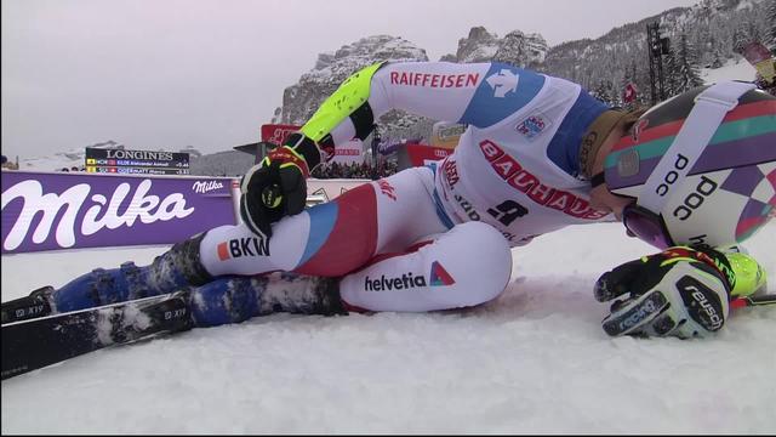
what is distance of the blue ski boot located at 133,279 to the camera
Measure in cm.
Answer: 116.9 centimeters.
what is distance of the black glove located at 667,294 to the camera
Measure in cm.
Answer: 85.7 centimeters.
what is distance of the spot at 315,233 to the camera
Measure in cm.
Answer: 107.8 centimeters.
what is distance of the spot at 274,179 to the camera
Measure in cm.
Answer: 106.6 centimeters.
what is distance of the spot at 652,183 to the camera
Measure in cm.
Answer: 99.1 centimeters.
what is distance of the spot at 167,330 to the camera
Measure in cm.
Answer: 96.6 centimeters.
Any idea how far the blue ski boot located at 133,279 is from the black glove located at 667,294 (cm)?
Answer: 102.5 centimeters.
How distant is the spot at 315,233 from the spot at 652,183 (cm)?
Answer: 63.2 centimeters.
